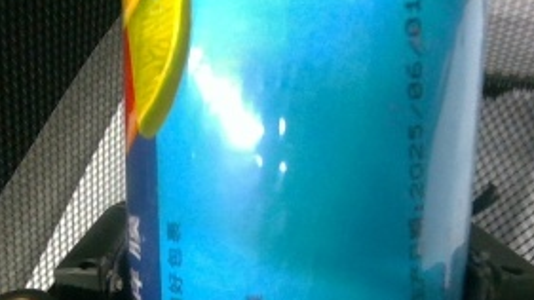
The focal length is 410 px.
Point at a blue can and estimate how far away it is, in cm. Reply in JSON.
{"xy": [299, 215], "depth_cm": 5.8}
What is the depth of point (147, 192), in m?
0.064
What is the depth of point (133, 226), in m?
0.068
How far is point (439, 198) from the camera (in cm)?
6.1
